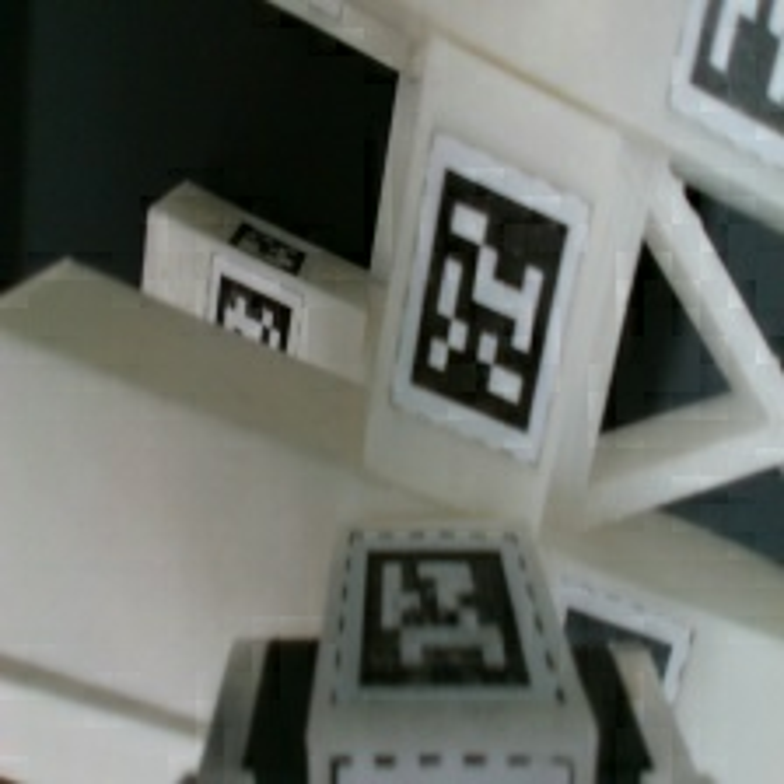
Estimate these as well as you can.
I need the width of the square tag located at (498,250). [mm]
25
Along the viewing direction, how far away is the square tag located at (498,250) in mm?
86
